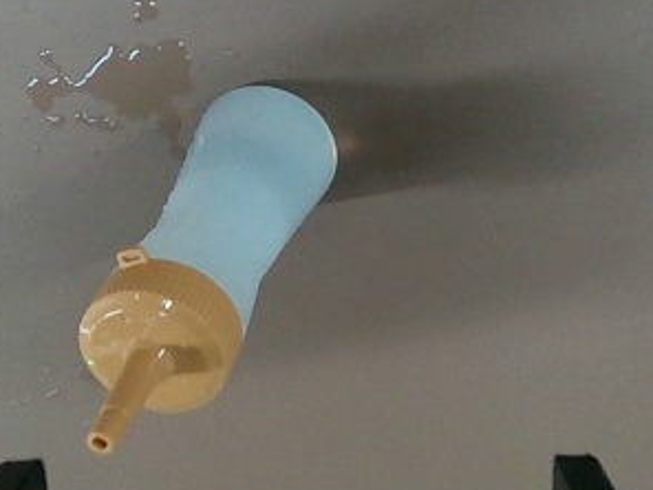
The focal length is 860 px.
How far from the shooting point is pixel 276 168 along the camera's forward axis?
35.7cm

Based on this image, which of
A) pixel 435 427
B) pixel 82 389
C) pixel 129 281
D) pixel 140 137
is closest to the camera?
pixel 129 281

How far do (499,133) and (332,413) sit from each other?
207mm

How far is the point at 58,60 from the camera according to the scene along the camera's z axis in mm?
422

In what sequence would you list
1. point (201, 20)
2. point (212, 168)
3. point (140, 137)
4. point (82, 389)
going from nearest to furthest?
point (212, 168)
point (201, 20)
point (140, 137)
point (82, 389)

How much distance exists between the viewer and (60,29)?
1.354 ft

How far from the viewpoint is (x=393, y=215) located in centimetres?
43.4

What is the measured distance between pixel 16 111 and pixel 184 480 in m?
0.264

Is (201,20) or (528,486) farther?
(528,486)

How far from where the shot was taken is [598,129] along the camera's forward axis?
387 mm

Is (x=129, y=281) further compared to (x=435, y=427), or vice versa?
(x=435, y=427)

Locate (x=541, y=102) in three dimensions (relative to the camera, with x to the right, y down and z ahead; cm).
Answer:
(9.9, -6.6, 38.5)

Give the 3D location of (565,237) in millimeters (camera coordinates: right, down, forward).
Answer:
(119, -4, 421)

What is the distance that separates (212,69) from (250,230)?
116mm

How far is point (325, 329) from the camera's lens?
0.483 m

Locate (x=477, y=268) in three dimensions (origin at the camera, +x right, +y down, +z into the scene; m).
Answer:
(0.078, 0.011, 0.441)

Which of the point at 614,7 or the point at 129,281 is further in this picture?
the point at 614,7

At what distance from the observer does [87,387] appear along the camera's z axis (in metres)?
0.544

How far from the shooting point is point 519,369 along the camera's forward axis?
472 mm

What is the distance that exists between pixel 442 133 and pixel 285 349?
16.5 centimetres

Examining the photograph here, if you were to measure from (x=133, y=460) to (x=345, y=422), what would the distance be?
5.90 inches

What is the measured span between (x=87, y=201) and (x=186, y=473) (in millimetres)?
202

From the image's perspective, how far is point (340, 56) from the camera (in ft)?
1.287
